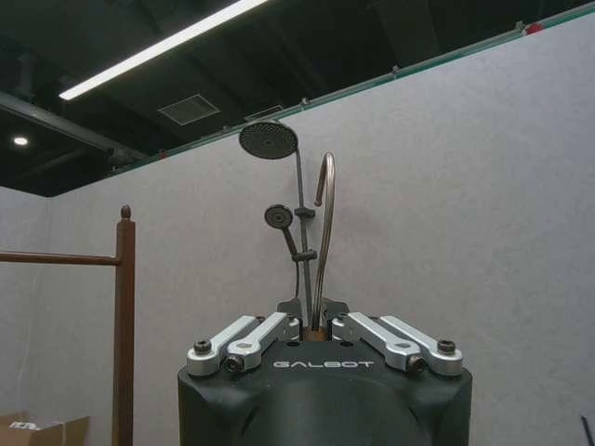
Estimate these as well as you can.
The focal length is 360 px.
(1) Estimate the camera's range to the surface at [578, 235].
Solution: 1.18 m.
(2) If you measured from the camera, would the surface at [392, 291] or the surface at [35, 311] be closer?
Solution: The surface at [392, 291].
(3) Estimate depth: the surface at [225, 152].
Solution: 1.96 m.
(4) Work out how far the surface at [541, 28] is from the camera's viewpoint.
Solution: 2.60 m.
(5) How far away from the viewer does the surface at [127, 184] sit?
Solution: 2.28 m.
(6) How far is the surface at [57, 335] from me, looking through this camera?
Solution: 2.31 m.
